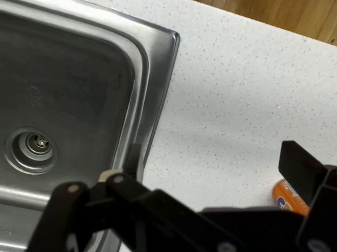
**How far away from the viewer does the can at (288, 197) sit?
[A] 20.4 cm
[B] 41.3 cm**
[B]

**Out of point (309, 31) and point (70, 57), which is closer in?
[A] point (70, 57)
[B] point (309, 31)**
[A]

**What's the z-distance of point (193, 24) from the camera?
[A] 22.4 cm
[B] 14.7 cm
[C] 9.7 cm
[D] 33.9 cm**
[D]

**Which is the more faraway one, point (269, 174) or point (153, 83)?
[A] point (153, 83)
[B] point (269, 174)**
[B]

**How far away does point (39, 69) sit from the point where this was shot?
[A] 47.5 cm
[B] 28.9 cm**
[A]

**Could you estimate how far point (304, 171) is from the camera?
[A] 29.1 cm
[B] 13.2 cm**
[B]

